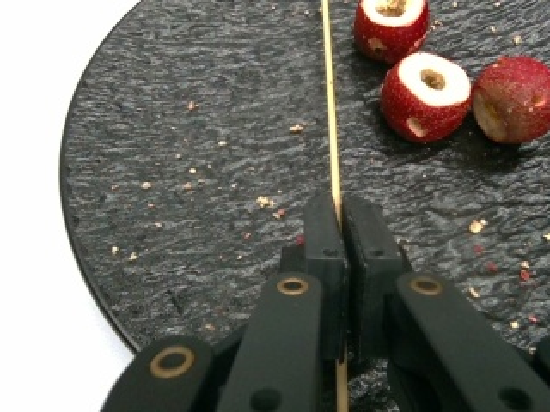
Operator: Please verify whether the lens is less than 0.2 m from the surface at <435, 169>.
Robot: yes
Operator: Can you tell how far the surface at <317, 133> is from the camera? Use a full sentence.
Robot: The distance from the camera to the surface at <317, 133> is 0.138 m.
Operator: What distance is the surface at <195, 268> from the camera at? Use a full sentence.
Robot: In camera coordinates, the surface at <195, 268> has a depth of 0.110 m.
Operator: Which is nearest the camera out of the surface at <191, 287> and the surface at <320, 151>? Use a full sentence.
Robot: Between the surface at <191, 287> and the surface at <320, 151>, the one more in the foreground is the surface at <191, 287>.
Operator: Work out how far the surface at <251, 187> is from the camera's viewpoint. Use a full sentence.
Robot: Measured from the camera, the surface at <251, 187> is 0.127 m away.
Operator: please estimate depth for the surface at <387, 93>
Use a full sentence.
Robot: The distance between the camera and the surface at <387, 93> comes out to 0.130 m.
